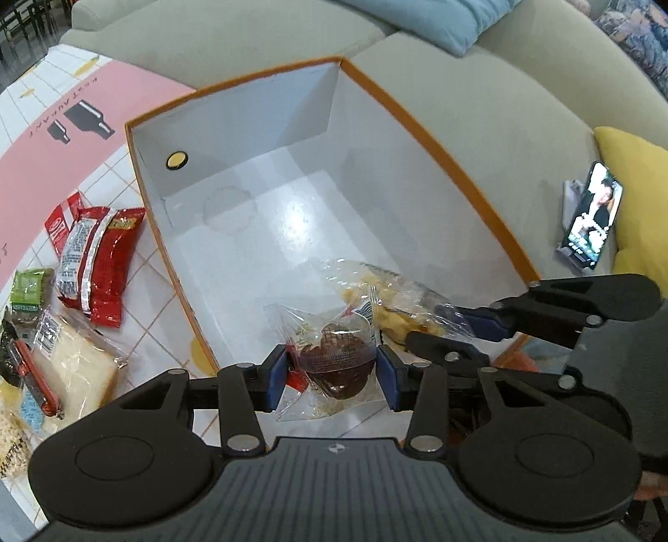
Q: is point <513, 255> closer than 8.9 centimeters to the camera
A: no
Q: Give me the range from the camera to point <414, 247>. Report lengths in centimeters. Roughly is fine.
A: 31 centimeters
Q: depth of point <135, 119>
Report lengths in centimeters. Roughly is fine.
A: 18 centimeters
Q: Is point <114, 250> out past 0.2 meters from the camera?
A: yes
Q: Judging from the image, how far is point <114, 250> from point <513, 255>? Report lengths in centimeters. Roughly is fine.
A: 34 centimeters
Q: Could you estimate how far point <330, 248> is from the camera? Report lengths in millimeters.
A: 297 millimeters
